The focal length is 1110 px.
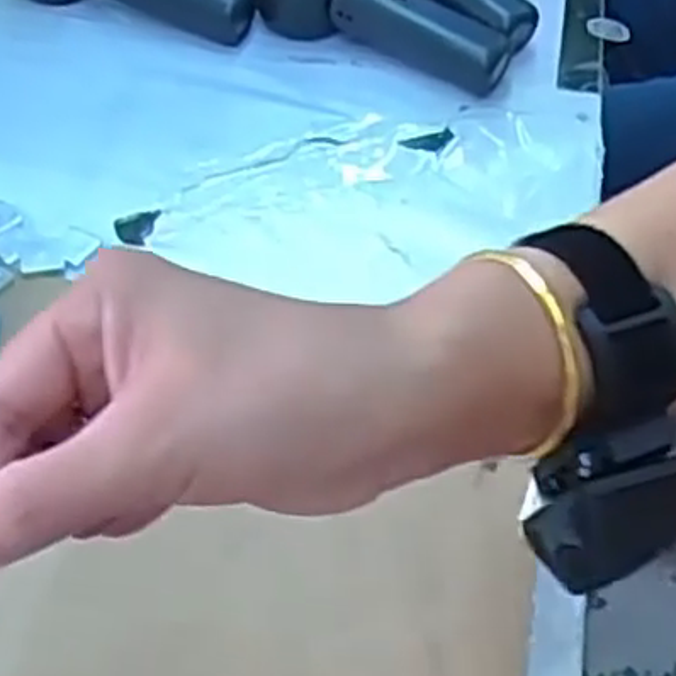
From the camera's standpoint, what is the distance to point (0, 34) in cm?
64.8

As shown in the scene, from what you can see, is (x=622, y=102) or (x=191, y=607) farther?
(x=622, y=102)

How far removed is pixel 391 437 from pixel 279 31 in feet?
1.361

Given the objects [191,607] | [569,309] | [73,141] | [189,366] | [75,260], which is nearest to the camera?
[189,366]

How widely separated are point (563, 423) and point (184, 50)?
39.2 centimetres

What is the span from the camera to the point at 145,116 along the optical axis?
595mm

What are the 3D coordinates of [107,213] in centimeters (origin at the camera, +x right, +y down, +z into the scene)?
(-11.3, -6.2, 54.3)

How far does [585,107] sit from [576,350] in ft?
1.128

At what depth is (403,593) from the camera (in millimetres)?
424

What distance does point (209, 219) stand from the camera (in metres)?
0.547

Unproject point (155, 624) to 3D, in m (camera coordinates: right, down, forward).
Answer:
(-0.064, 0.100, 0.391)

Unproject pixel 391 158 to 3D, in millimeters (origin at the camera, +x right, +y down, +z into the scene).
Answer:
(28, -95, 588)

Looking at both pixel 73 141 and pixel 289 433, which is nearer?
pixel 289 433

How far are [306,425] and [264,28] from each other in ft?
1.395

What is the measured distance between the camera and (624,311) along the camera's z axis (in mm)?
322

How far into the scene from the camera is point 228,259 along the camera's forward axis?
21.10 inches

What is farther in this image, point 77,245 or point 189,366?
point 77,245

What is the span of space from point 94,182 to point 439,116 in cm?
19.5

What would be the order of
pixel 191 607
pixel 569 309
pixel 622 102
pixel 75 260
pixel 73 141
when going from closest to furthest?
pixel 569 309 < pixel 191 607 < pixel 75 260 < pixel 73 141 < pixel 622 102

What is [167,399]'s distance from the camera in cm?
27.2

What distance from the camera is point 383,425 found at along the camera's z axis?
0.969 feet

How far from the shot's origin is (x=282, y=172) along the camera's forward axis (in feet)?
1.880

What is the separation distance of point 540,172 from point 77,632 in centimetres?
33.8
